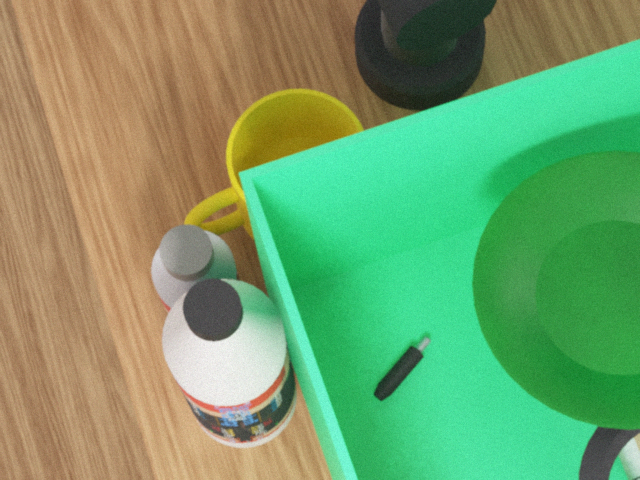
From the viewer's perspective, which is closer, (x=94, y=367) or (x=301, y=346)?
(x=301, y=346)

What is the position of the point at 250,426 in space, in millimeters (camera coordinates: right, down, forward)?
(-41, 109, 971)

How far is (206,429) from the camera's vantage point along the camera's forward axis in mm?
1009

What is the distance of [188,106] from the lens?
1099mm

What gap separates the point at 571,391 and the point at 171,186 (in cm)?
33.1

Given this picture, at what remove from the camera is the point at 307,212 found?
0.926 metres

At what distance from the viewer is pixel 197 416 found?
985 millimetres

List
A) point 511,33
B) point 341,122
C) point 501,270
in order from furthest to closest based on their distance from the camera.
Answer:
point 511,33, point 341,122, point 501,270

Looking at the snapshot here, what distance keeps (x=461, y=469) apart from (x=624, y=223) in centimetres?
19.6

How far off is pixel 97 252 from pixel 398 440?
0.752 feet

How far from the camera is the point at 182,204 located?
3.538 feet

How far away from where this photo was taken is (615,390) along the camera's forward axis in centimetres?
87.6

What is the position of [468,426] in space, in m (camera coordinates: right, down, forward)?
(0.092, 0.115, 1.024)

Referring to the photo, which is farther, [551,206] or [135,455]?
[135,455]

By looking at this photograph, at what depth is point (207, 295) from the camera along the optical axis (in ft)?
2.769

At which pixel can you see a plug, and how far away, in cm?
(401,370), 102.5 cm

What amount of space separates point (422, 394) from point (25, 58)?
0.935 metres

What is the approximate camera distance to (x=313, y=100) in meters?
1.024
